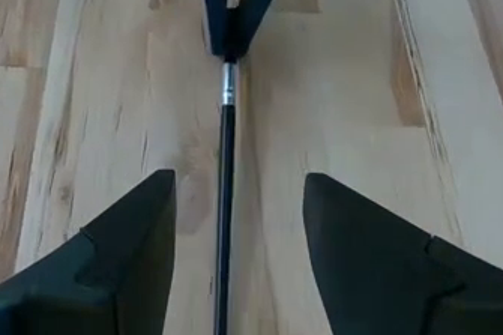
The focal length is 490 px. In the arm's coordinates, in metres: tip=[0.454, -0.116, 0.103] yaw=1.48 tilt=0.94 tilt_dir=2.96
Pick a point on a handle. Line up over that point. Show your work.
Handle: pixel (224, 199)
Spot straight below the gripper: (203, 293)
Offset right in the image ≈ 0.009 m
Offset up in the image ≈ 0.036 m
Image right, in the arm's axes = (cos(yaw), sin(yaw)) = (cos(1.48), sin(1.48)) = (0.091, 0.996)
Image up, in the arm's axes = (-sin(yaw), cos(yaw)) = (-0.996, 0.091)
Move = offset right · image right + offset up · image up = 0.009 · (0.091, 0.996) + 0.036 · (-0.996, 0.091) = (-0.035, 0.012) m
New position = tip + move = (0.454, -0.116) + (-0.035, 0.012) = (0.419, -0.104) m
Length of the move = √((-0.035)² + 0.012²) = 0.037 m
Lined up before the move (within 0.02 m)? 0.037 ≥ 0.02, so no
